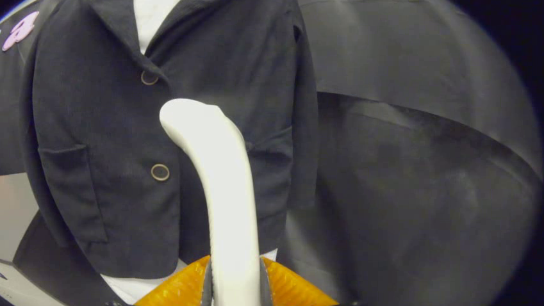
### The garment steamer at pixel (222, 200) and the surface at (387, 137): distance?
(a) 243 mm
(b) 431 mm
(b) 431 mm

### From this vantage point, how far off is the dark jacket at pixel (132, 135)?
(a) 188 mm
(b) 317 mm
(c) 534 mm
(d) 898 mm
(a) 188 mm

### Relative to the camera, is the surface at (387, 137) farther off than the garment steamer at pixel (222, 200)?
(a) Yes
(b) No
(a) Yes

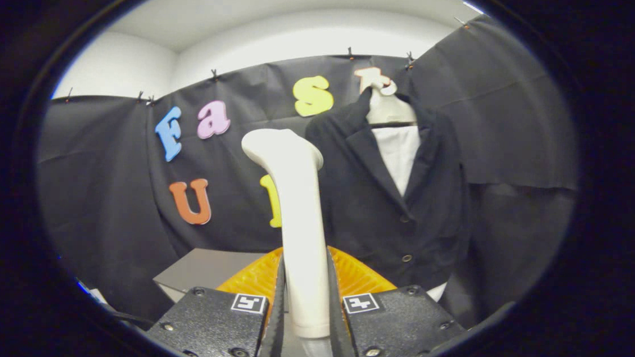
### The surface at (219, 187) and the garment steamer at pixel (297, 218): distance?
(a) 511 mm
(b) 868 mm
(b) 868 mm

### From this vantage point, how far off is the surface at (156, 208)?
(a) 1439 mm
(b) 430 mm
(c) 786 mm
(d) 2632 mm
(c) 786 mm

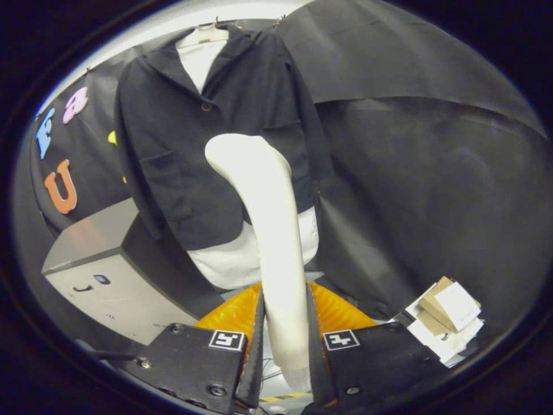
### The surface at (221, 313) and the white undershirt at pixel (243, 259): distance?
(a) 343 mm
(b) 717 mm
(a) 343 mm

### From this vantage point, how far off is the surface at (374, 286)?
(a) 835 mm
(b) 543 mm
(a) 835 mm

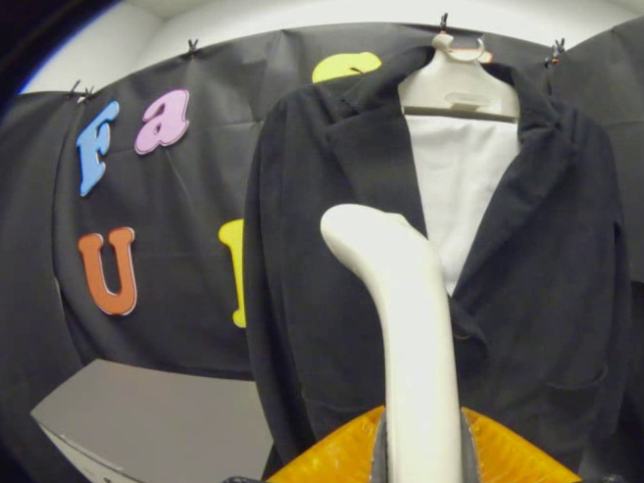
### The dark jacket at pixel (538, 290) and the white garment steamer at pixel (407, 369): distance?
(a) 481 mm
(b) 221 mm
(b) 221 mm

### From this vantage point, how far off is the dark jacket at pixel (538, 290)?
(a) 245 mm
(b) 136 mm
(a) 245 mm

